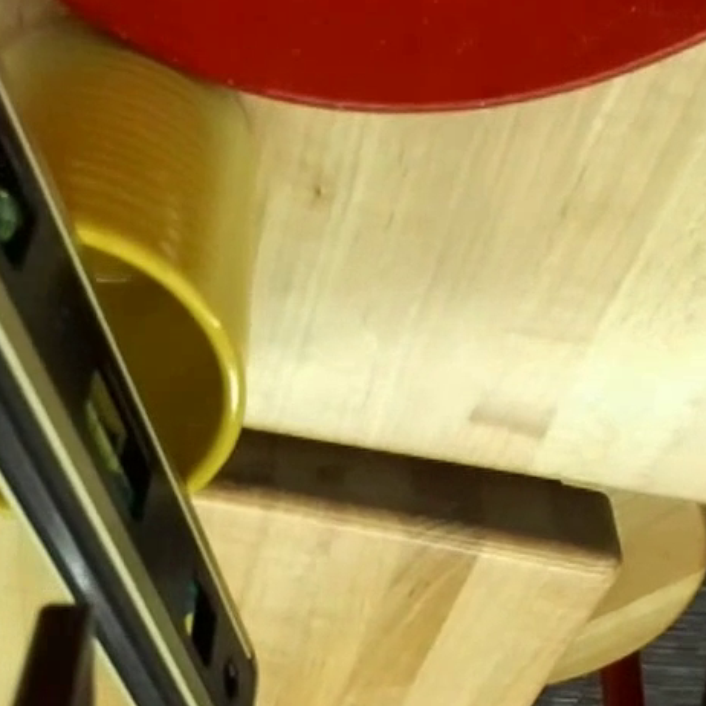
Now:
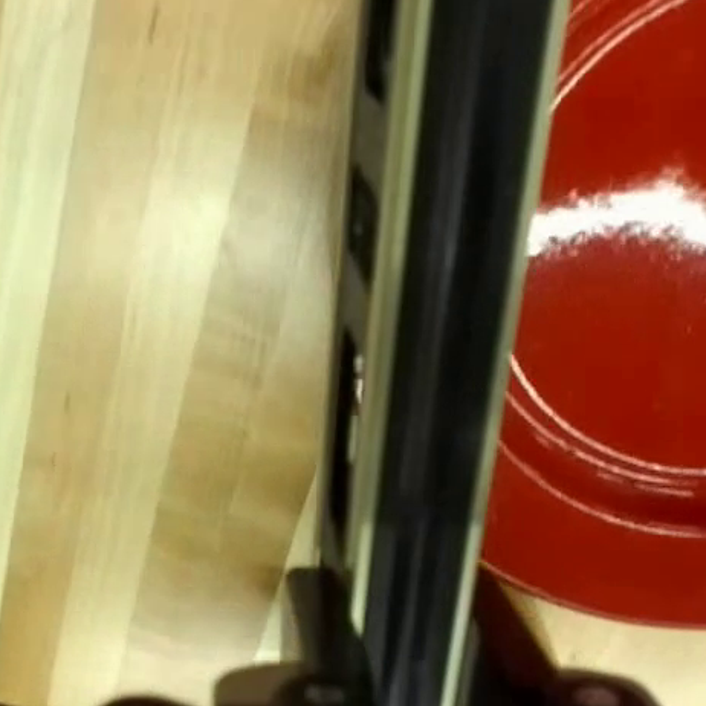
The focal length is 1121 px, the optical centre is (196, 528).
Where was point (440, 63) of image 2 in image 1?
moved
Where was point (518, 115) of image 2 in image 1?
moved
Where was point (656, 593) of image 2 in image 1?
[381, 58]
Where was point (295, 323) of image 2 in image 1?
out of view
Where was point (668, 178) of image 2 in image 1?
out of view
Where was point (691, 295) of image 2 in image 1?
out of view
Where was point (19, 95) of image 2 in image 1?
out of view
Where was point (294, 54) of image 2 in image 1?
out of view
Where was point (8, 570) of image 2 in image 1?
out of view
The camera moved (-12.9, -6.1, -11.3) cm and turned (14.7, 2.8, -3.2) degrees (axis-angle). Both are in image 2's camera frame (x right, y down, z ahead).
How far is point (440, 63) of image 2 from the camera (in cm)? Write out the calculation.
Match in image 1: it moved, so can't triangulate
Depth by eye ≈ 11.6 cm
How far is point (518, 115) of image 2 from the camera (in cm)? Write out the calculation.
Match in image 1: it moved, so can't triangulate
Depth by eye ≈ 11.8 cm
